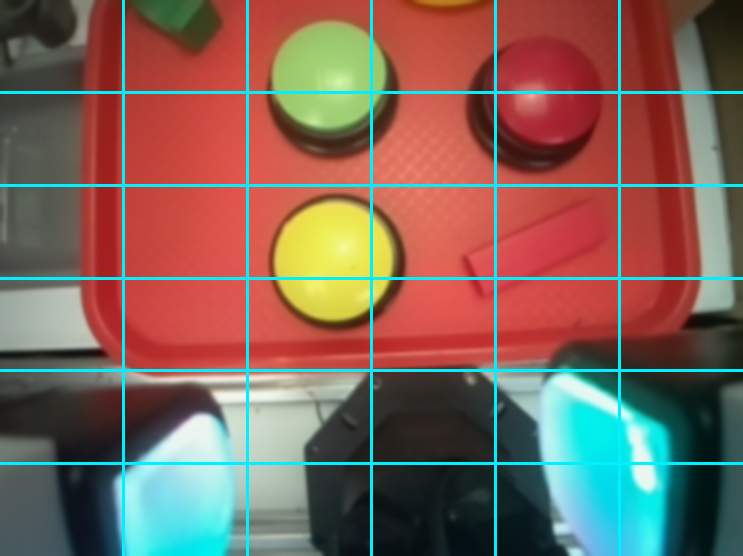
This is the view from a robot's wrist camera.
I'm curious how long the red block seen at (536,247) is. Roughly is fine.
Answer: 95 mm
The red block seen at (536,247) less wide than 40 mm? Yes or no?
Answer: yes
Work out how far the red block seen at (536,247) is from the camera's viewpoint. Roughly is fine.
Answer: 275 mm
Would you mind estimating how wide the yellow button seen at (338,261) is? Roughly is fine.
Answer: 71 mm
